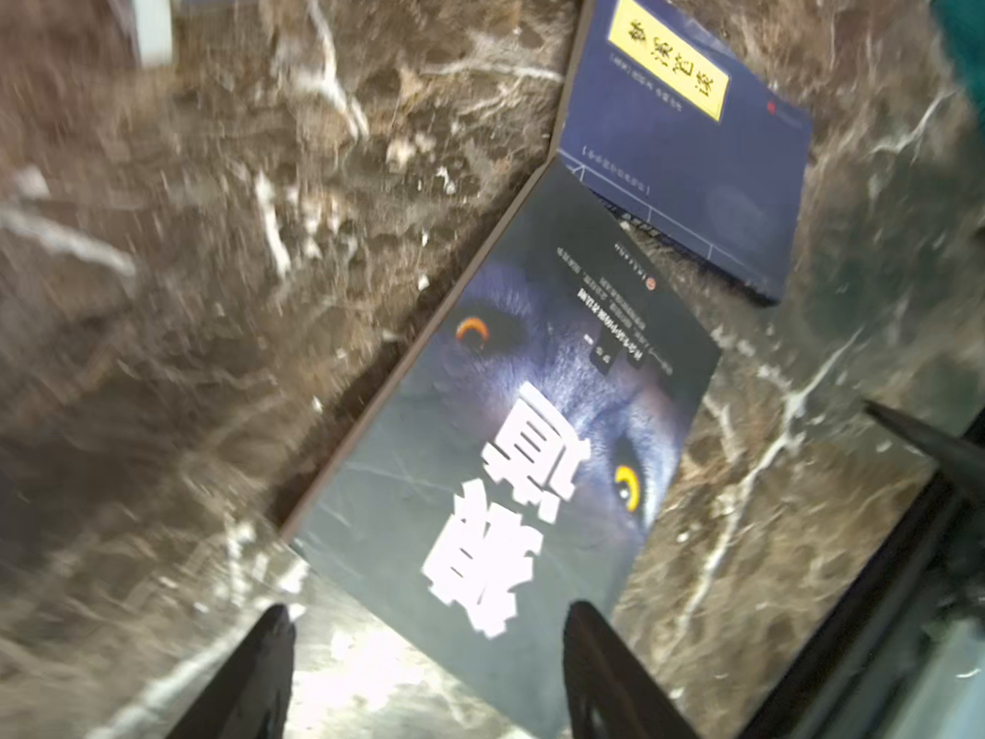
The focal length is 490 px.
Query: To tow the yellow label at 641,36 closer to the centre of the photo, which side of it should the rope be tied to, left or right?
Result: Left
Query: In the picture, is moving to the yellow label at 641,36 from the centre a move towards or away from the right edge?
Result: Towards
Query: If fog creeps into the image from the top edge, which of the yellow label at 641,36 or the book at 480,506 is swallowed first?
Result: The yellow label
